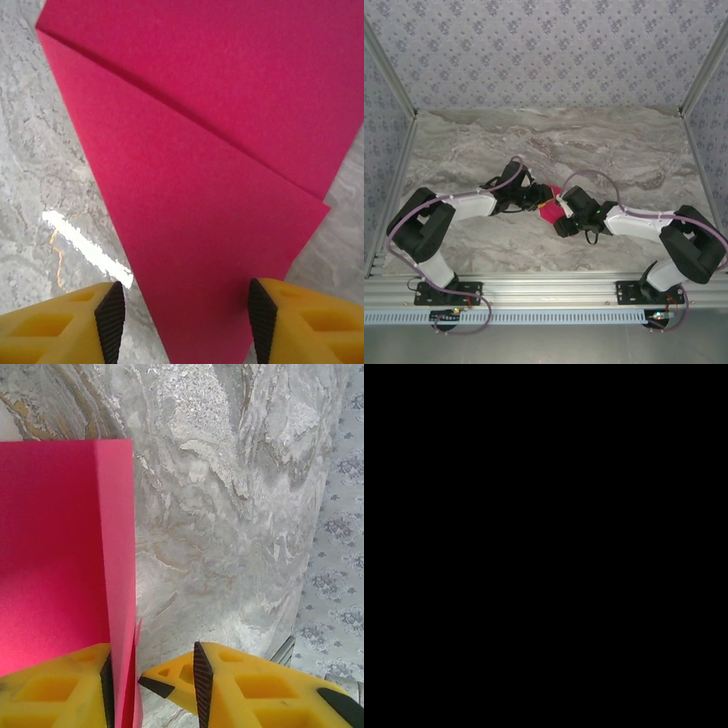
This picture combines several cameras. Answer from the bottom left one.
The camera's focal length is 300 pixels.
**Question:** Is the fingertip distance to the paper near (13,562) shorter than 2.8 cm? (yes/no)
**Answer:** no

